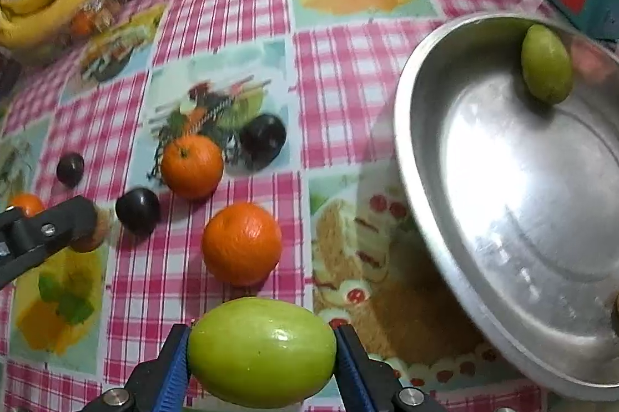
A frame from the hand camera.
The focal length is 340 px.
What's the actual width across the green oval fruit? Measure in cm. 4.8 cm
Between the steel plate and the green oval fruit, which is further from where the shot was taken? the steel plate
